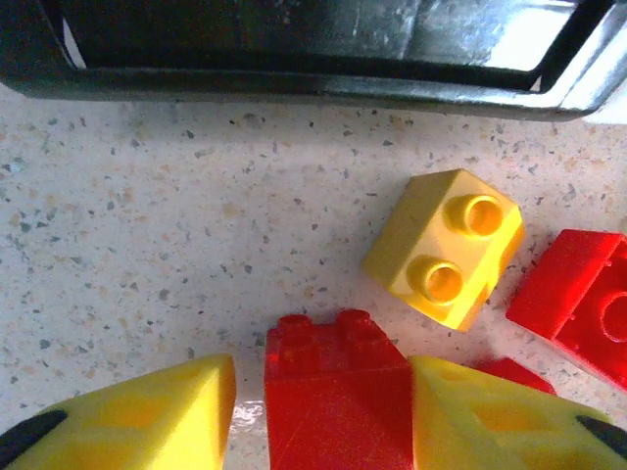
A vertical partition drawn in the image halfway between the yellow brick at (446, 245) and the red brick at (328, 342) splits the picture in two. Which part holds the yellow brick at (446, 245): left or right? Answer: right
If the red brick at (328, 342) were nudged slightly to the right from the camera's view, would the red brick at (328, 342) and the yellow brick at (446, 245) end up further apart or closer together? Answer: closer together
